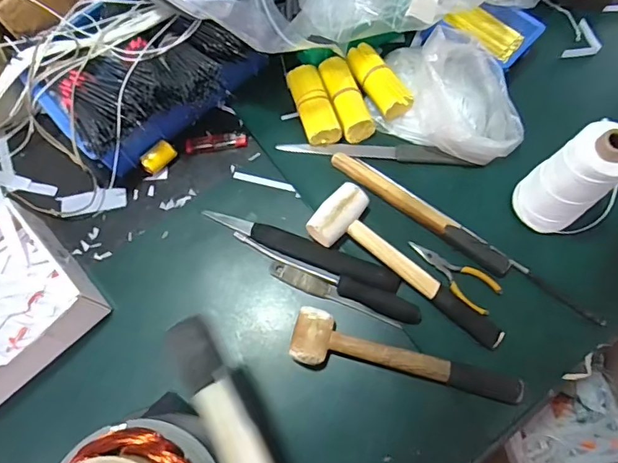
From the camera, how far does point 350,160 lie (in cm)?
63.7

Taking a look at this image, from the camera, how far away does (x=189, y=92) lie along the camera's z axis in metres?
0.559

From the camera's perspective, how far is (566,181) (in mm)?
518

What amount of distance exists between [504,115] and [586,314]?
276 mm

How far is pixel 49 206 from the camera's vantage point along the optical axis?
643 millimetres

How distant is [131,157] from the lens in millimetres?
639

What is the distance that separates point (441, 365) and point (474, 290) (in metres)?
0.109

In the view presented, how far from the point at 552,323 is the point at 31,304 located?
62.6cm

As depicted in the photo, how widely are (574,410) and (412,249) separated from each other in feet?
2.370

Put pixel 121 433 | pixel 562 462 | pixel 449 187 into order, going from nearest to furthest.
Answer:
pixel 121 433 → pixel 449 187 → pixel 562 462

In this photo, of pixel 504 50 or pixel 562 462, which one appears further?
pixel 562 462

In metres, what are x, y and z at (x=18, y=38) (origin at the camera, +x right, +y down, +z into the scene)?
(-0.388, -0.259, 0.622)

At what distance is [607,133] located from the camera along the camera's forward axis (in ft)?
1.542

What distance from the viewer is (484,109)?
66.2 centimetres

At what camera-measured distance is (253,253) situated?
610 mm

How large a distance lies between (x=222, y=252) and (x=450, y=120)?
0.340m

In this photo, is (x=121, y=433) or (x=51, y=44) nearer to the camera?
(x=121, y=433)

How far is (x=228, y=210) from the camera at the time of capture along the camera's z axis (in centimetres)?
64.1

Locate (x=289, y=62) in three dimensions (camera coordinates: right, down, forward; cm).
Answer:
(-2.9, -25.0, 68.8)

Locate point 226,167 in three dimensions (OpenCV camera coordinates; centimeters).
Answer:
(-11.5, -9.0, 66.1)

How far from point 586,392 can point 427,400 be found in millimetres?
670

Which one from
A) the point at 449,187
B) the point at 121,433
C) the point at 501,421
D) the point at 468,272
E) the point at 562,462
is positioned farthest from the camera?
the point at 562,462

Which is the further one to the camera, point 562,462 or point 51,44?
point 562,462
